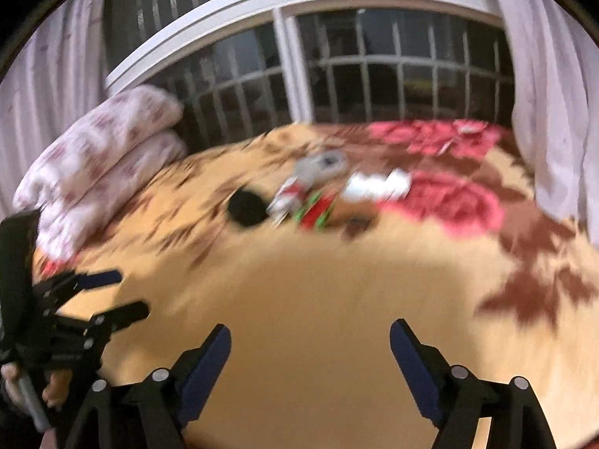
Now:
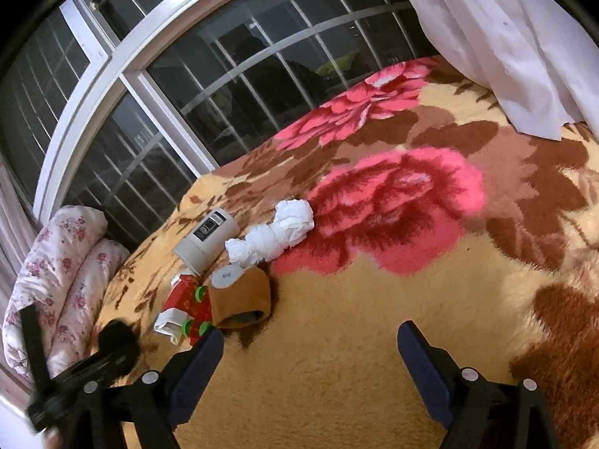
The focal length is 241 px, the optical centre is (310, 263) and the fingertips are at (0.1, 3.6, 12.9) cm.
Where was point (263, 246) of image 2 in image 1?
[376, 191]
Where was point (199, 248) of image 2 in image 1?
[318, 173]
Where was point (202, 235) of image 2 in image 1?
[322, 166]
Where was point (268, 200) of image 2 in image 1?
[366, 165]
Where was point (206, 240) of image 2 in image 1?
[324, 170]
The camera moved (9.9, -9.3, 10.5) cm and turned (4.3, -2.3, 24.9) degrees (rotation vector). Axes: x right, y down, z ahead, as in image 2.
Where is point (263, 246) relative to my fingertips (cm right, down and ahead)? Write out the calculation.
Match in image 1: (376, 191)
Lens distortion: small
With the camera's turn undone = (376, 191) rotated by (-4.3, 2.3, -24.9) degrees = (352, 187)
Disparity in x = 352 - 263 = 89 px
Pixels from centre = 352 - 310 = 42 px
Depth = (focal length · move right - pixels from centre · move ahead) / disparity = (241 · 9.9 - 42 · 10.5) / 89 = (2385.9 - 441) / 89 = 1944.9 / 89 = 21.9 cm
Right of the camera = (x - centre x) · depth / focal length = (263 - 310) · 21.9 / 241 = -4.3 cm
Down from the camera = (y - centre y) · depth / focal length = (246 - 263) · 21.9 / 241 = -1.5 cm
From the fingertips = (right, down, depth) - fingertips = (-4.3, -1.5, 21.9) - (0.1, 3.6, 12.9) = (-4.4, -5.1, 9.0) cm
Would closing now pinch that exact spot? no
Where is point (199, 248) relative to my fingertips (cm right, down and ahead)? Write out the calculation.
Match in image 1: (318, 173)
Lens distortion: too large to triangulate
Depth by eye ≈ 25.2 cm
Right of the camera ≈ -12.7 cm
Down from the camera ≈ -1.7 cm
From the fingertips = (right, down, depth) - fingertips = (-12.7, -1.7, 25.2) - (0.1, 3.6, 12.9) = (-12.8, -5.3, 12.3) cm
Would closing now pinch that exact spot? no
